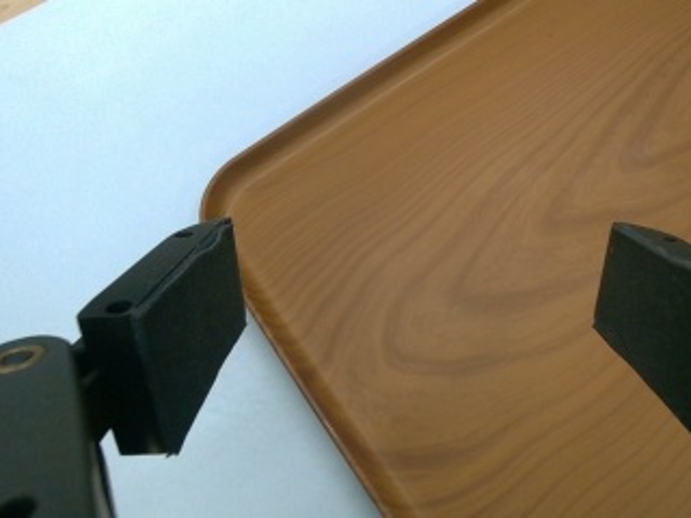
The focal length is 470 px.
Of point (7, 417) and the wood-grained brown tray near (536, 216), the more remote from the camera is the wood-grained brown tray near (536, 216).
Of point (268, 454) and point (210, 316), the more remote from the camera is point (268, 454).
Of point (404, 279) and point (398, 100), the more remote from the camera is point (398, 100).
The photo places point (534, 61) at a depth of 9.6 inches.
Looking through the camera, point (150, 160) is about 10.6 inches away.
